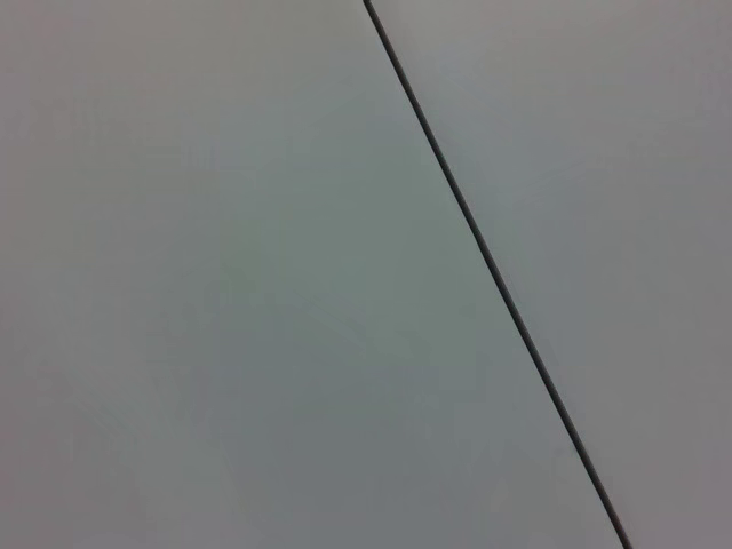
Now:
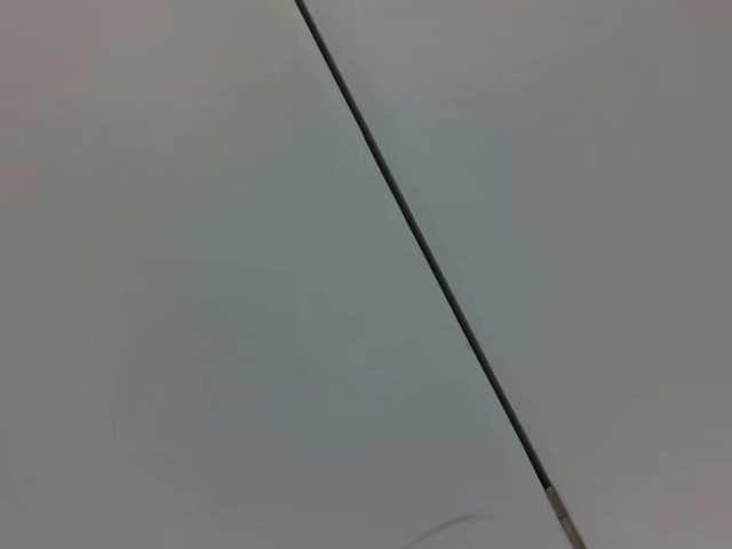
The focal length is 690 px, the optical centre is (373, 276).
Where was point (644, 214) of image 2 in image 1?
out of view
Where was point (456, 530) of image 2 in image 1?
out of view
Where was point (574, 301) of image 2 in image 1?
[684, 415]
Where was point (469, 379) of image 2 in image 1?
[576, 486]
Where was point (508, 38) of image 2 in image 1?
[619, 157]
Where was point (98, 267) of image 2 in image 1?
[233, 354]
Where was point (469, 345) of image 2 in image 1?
[576, 453]
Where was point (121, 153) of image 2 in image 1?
[260, 253]
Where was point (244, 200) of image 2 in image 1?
[365, 300]
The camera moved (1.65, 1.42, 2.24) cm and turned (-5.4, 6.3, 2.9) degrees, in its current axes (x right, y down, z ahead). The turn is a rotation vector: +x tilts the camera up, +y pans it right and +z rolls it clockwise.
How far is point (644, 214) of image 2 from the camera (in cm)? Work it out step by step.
Match in image 1: out of view, so can't triangulate
Depth by eye ≈ 30.4 cm
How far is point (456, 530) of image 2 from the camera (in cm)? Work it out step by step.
Match in image 1: out of view, so can't triangulate
Depth by eye ≈ 27.7 cm
